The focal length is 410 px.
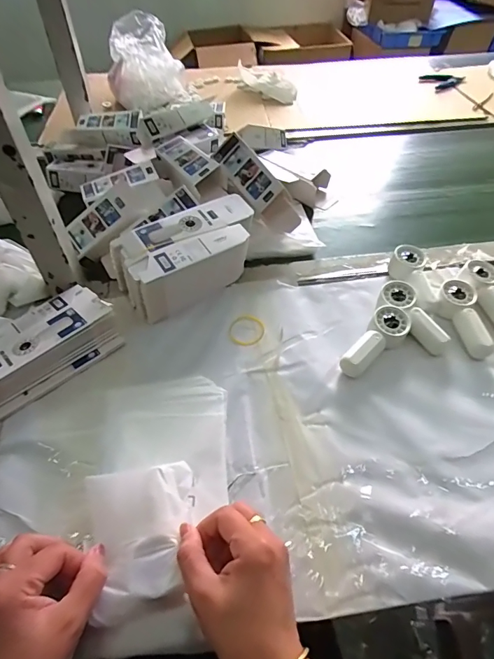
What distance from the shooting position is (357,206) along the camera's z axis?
810mm

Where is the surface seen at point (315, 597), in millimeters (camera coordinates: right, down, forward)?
(60, 235, 359)

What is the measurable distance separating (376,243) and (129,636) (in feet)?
2.114

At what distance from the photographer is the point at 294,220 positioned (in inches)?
25.33

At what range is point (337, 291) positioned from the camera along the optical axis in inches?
23.13

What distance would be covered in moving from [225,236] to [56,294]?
0.802ft

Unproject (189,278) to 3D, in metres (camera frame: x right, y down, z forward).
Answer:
(-0.074, -0.066, 0.524)

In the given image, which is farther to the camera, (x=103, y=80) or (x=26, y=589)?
(x=103, y=80)

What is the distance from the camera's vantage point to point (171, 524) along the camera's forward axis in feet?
1.190

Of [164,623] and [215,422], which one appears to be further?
[215,422]

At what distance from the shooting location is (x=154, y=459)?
42.5cm

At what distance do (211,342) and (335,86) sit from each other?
3.087 ft

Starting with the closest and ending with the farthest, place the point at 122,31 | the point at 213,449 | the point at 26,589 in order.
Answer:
1. the point at 26,589
2. the point at 213,449
3. the point at 122,31

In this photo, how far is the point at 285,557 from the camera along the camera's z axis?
1.064 ft

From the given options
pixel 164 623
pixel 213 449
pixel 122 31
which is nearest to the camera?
pixel 164 623

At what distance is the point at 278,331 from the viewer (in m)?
0.538

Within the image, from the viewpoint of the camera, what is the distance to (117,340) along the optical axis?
0.534 meters

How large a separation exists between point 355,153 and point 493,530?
2.572ft

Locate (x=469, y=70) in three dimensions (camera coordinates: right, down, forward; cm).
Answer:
(63.3, -73.9, 116.2)

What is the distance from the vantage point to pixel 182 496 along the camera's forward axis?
394 mm

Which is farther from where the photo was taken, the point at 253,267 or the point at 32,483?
the point at 253,267

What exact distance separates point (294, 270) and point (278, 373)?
0.184m

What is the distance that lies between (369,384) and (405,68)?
3.691ft
